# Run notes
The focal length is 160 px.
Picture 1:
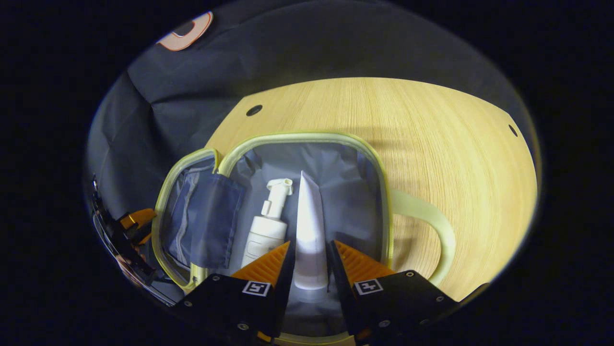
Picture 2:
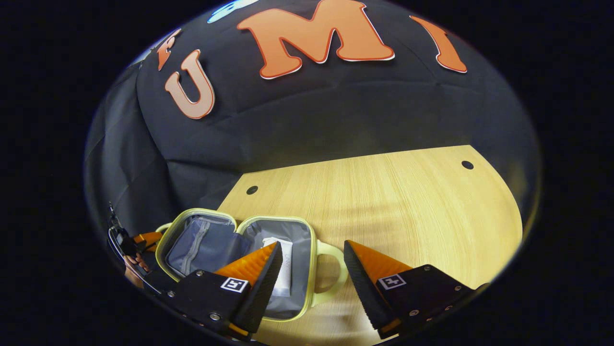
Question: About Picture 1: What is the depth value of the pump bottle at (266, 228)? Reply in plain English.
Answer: The camera sees the pump bottle at (266, 228) at a depth of 0.162 m.

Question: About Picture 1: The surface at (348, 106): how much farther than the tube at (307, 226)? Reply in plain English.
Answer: From the camera, the surface at (348, 106) is more distant than the tube at (307, 226) by 0.124 m.

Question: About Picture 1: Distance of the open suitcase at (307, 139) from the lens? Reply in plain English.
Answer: Seen from the camera, the open suitcase at (307, 139) lies at a depth of 0.169 m.

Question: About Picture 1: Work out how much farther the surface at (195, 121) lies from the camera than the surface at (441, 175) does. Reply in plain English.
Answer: The surface at (195, 121) is farther from the camera than the surface at (441, 175) by 0.307 m.

